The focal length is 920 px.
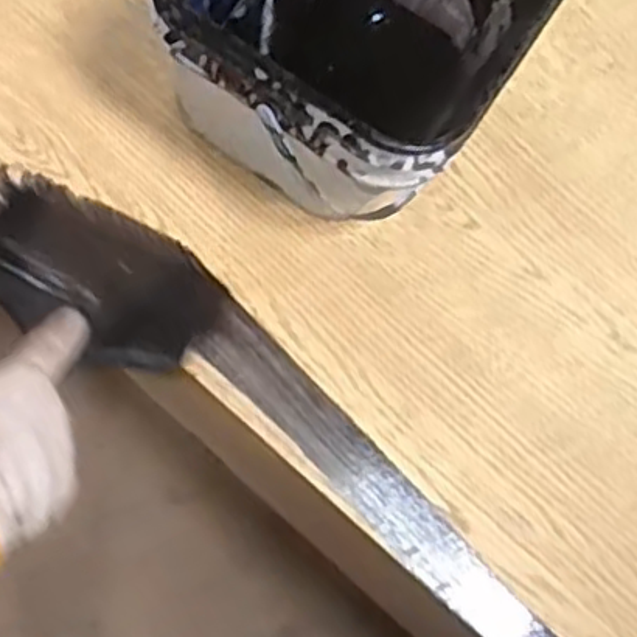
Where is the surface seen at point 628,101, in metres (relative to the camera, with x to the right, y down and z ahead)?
(0.236, -0.169, 0.742)

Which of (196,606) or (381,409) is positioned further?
(196,606)

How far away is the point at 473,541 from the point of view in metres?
0.665

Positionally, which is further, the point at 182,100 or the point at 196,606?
the point at 196,606

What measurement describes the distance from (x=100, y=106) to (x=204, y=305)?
17.3cm

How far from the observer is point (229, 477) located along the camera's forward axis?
3.931 feet

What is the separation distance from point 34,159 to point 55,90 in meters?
0.056

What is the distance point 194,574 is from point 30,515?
0.761m

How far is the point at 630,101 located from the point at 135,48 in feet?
1.257

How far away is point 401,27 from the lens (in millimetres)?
698

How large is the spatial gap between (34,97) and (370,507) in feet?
1.270

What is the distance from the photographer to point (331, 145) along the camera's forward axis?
533 millimetres

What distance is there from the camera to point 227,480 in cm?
119.8

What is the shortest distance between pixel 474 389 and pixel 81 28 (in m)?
0.397

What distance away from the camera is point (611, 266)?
0.719 m

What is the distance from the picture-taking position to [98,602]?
1216 mm

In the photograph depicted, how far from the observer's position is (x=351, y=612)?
1.258 m

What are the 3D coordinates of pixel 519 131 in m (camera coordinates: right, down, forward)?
(0.150, -0.143, 0.720)

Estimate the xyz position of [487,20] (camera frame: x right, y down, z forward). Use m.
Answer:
(0.117, -0.210, 0.659)

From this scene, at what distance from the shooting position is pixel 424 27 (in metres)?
0.696
